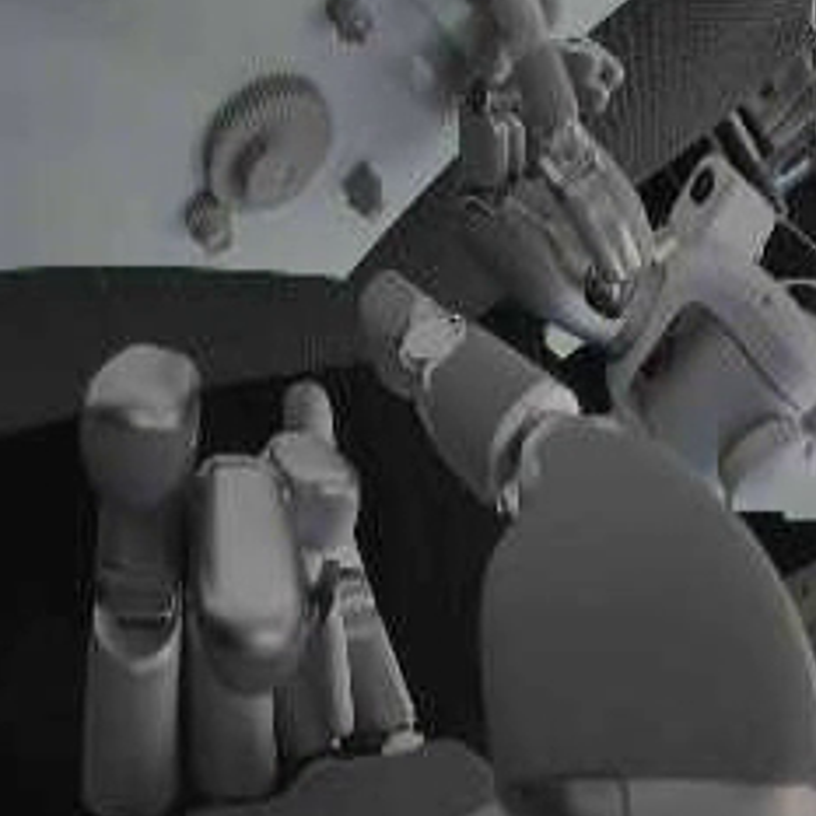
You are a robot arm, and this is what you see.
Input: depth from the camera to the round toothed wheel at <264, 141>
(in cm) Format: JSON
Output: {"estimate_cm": 17.1}
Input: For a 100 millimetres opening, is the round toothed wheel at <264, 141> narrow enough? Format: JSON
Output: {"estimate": true}
